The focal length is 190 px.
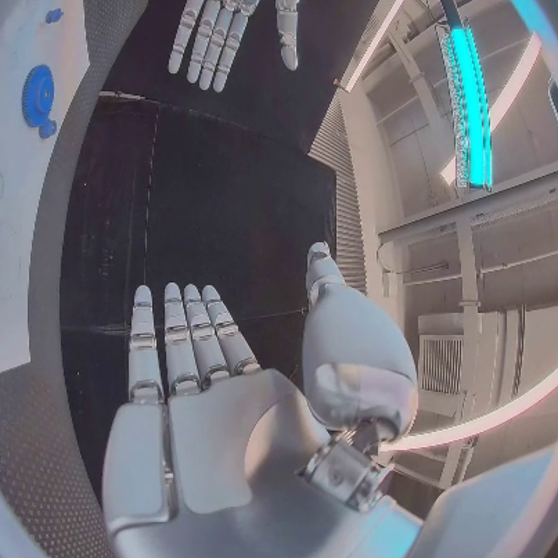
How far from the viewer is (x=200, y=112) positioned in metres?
0.64

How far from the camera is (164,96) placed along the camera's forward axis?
54.3cm

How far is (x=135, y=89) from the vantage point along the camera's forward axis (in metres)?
0.46

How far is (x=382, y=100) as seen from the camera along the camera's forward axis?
2077 mm

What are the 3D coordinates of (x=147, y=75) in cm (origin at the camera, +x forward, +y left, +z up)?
(45.7, 52.5, 65.8)

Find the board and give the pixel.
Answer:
[9, 248]

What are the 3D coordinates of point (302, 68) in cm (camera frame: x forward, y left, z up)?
(70.3, -13.6, 83.9)

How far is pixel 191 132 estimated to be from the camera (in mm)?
624

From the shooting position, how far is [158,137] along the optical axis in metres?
0.56

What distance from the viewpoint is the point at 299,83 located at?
0.76 meters

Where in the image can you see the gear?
(38,96)

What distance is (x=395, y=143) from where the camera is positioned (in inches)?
82.64
